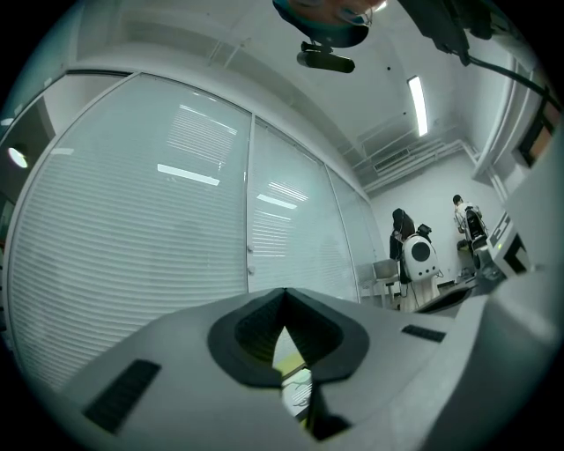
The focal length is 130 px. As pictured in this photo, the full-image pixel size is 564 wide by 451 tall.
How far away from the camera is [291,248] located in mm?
713

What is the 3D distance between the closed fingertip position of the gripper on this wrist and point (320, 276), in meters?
0.773

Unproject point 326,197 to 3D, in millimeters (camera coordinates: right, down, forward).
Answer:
(428, -260, 1229)

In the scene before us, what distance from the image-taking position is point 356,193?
220.4 centimetres

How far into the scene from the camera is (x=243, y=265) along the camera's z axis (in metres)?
0.518

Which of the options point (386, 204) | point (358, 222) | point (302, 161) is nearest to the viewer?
point (302, 161)

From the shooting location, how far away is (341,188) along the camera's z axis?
1670 millimetres

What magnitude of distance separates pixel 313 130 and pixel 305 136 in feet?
2.029

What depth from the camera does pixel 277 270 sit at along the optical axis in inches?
23.94

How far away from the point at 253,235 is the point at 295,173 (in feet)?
2.169

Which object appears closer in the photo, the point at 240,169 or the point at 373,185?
the point at 240,169

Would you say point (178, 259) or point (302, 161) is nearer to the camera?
point (178, 259)

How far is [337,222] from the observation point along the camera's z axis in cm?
121.8

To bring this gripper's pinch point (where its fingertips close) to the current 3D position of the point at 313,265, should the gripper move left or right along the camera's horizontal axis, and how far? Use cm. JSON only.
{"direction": "right", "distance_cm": 18.4}

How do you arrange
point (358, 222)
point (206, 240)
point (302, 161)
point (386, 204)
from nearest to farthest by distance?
1. point (206, 240)
2. point (302, 161)
3. point (358, 222)
4. point (386, 204)

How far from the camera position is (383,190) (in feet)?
9.135

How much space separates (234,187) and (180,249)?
36.8cm

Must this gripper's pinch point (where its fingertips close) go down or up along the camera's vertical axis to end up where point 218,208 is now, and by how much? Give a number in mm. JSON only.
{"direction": "up", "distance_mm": 122}

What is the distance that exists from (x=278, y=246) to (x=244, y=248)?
18.7 cm

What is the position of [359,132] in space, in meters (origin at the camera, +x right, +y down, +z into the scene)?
(1.592, -1.908, 2.193)

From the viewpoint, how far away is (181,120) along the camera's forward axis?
50.0 centimetres

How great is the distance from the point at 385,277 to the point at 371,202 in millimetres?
2193

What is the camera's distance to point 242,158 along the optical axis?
0.696m

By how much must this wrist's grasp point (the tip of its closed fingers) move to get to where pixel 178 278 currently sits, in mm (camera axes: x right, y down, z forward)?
(-346, 124, 242)

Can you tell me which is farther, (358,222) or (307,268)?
(358,222)

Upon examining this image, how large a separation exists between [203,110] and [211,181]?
22.35 inches

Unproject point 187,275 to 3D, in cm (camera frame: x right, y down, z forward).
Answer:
(-31.7, 17.0, 37.4)
